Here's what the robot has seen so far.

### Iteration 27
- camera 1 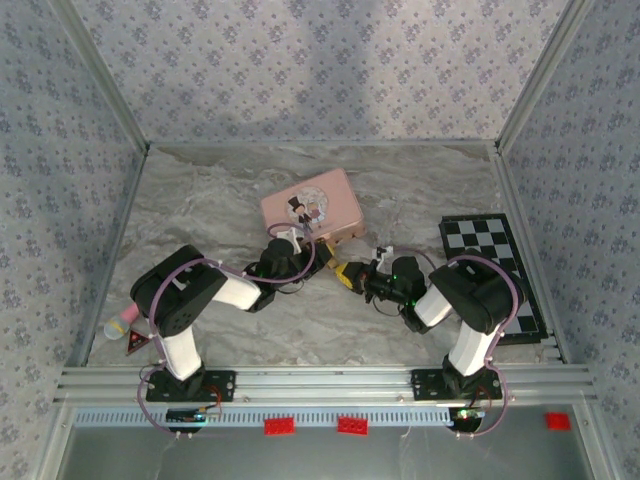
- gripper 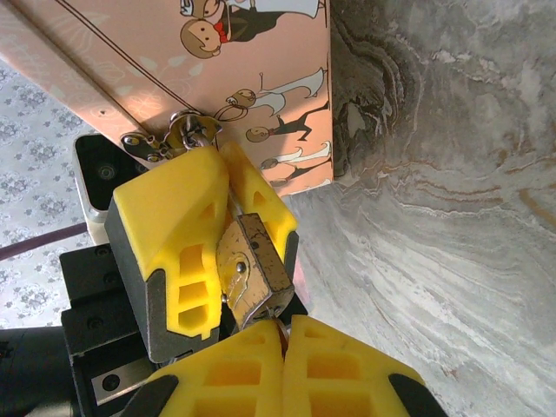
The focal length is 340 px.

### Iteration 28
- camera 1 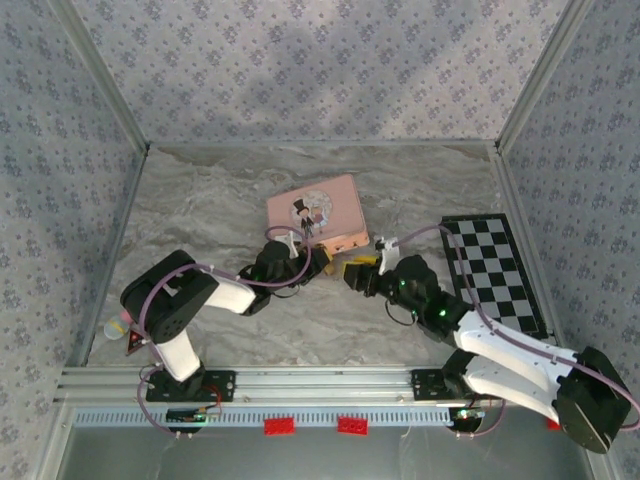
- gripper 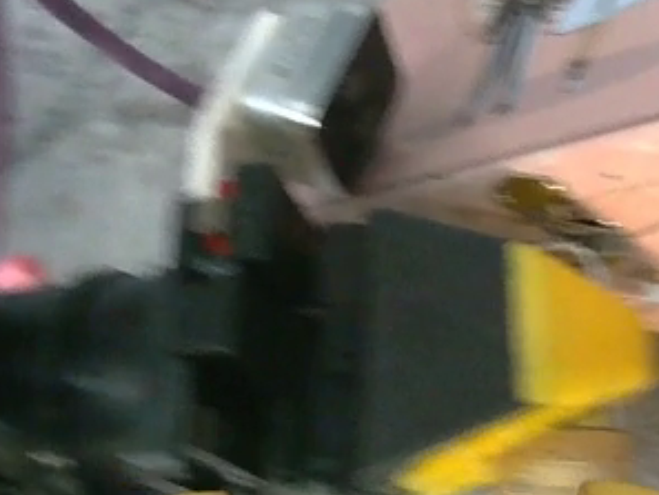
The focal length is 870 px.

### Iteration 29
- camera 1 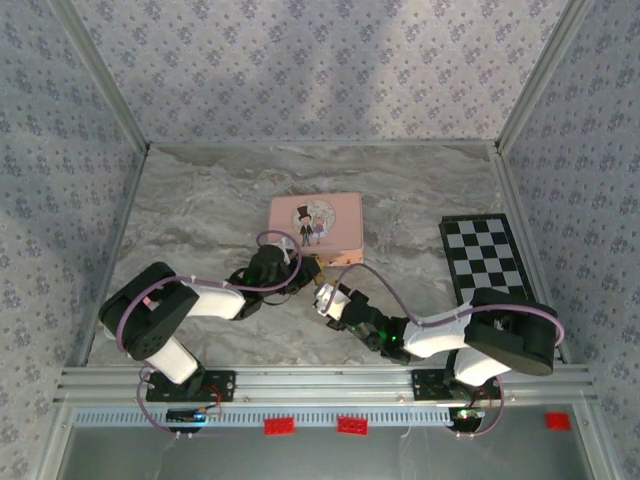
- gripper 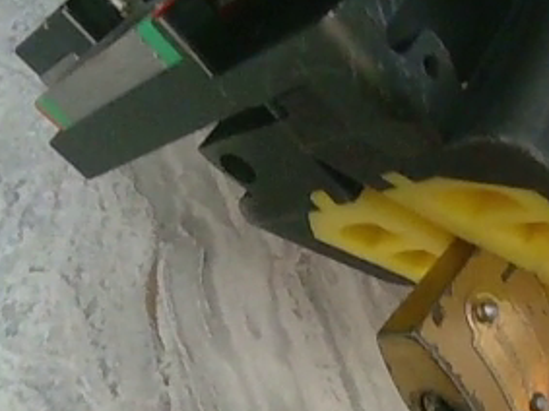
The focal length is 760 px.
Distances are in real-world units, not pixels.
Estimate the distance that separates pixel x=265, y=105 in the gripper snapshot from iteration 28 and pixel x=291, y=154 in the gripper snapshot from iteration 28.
about 17 mm
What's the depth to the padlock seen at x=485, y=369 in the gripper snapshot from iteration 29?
about 104 mm
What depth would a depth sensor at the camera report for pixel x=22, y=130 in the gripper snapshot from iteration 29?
about 197 mm
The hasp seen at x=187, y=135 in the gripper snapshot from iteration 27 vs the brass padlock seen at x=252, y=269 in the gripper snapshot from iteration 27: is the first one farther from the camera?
yes
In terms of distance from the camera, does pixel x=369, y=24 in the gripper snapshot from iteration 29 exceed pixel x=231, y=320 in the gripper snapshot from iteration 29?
no
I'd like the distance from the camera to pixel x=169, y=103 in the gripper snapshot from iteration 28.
about 597 mm
